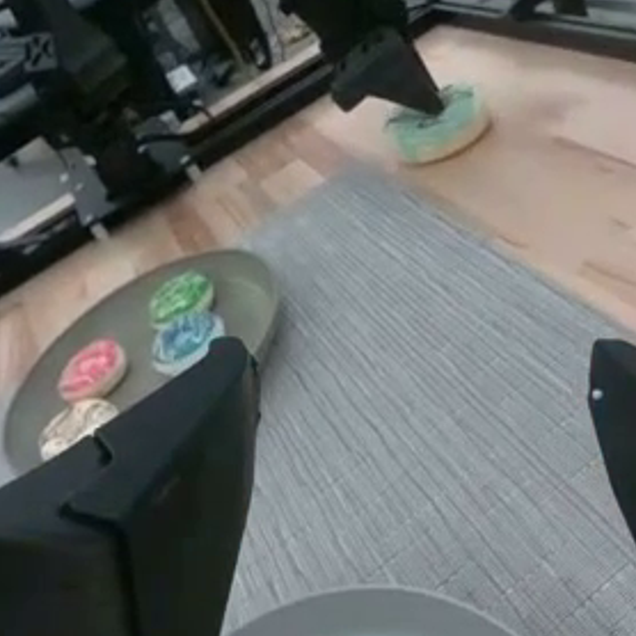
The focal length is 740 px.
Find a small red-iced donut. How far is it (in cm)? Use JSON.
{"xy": [94, 369], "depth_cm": 48.8}
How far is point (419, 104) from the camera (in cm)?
55.5
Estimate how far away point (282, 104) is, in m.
0.77
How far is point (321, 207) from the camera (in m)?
0.58
